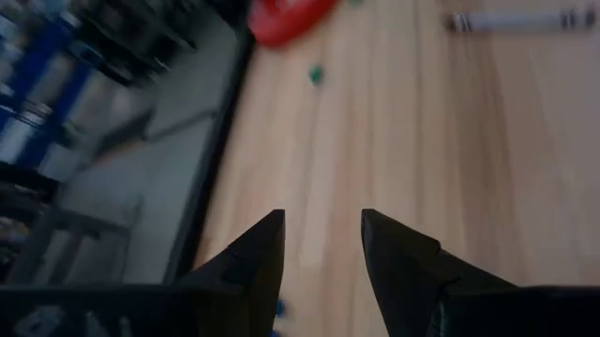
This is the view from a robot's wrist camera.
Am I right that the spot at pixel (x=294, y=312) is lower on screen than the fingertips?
yes
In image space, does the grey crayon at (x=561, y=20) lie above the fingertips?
yes
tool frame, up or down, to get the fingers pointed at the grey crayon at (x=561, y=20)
up
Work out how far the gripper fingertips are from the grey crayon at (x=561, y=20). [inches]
7.9
